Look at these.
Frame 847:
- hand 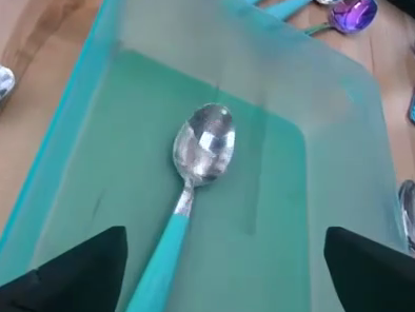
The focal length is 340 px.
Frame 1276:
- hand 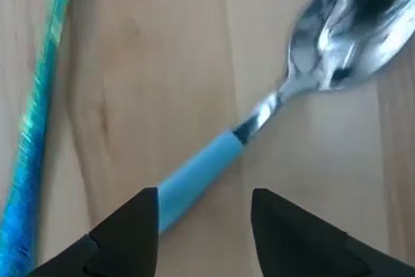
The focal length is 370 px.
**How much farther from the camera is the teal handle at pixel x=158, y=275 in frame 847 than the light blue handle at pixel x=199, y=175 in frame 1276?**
5.9cm

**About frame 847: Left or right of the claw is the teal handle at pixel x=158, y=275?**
left

